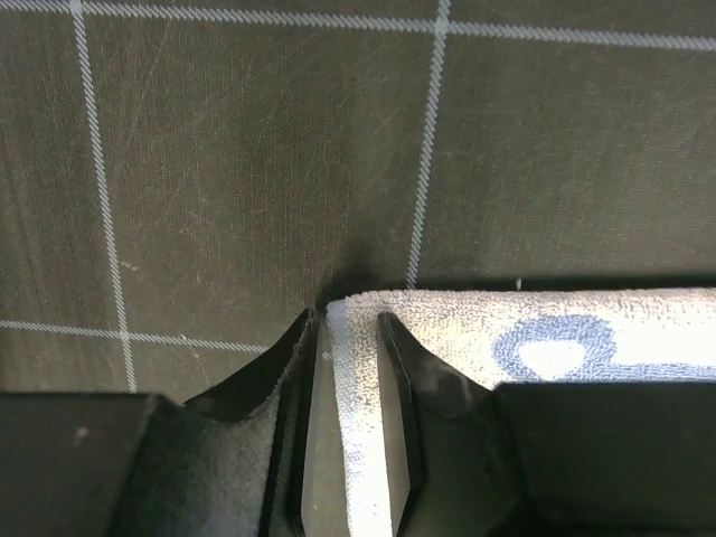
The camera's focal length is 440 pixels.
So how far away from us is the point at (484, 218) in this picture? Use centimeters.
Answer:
Roughly 13.7 cm
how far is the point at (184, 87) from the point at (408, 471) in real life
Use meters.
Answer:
Roughly 0.122 m
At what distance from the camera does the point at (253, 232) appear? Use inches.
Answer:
Roughly 5.7 in
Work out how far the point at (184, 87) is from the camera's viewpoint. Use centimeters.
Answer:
Roughly 13.1 cm
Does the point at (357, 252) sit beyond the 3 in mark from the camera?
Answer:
Yes
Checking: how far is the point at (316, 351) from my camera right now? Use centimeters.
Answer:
Roughly 12.7 cm
